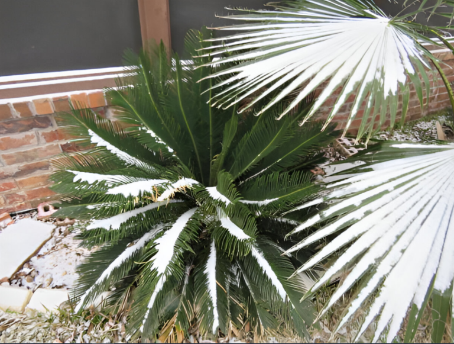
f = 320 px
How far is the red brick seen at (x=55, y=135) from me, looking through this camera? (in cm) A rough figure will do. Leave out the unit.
156

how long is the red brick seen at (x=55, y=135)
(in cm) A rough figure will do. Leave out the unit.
19

